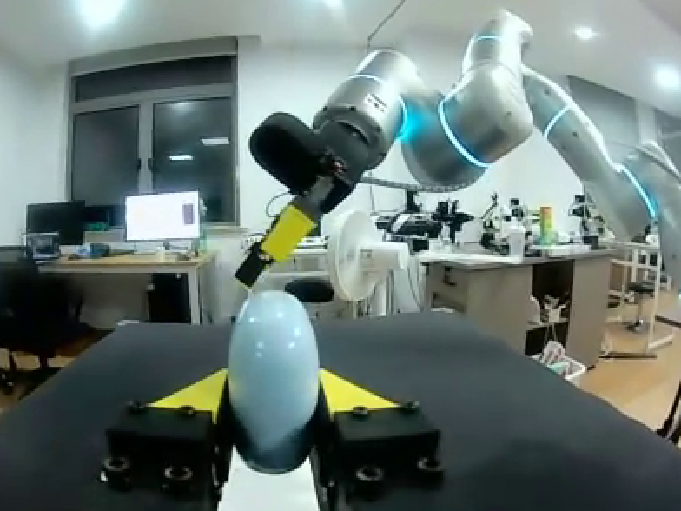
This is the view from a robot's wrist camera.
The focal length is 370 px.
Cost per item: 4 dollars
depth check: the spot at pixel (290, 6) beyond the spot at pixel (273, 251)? yes
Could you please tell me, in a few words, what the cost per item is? 4 dollars
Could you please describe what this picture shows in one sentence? A gripper holds a smooth, pale blue, egg-shaped object above a dark surface, with a silver robot arm reaching over it in a lab-like room.
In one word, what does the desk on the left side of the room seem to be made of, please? Wood
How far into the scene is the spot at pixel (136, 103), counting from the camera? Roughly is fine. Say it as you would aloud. two hundred fifty-six centimetres
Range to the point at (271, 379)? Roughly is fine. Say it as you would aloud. nine centimetres
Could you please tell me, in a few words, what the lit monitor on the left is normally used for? Displaying a computer's output
